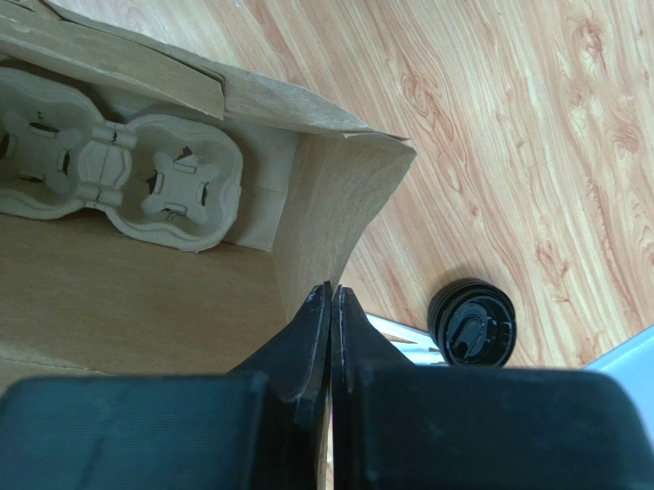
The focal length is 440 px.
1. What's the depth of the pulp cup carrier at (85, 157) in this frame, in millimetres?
257 millimetres.
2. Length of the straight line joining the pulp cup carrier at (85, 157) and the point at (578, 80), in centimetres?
46.3 centimetres.
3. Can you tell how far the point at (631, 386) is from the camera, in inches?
21.8 inches.
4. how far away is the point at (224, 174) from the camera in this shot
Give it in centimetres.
27.5 centimetres.
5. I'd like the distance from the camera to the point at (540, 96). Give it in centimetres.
44.7 centimetres.
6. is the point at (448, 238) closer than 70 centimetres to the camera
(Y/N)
Y.
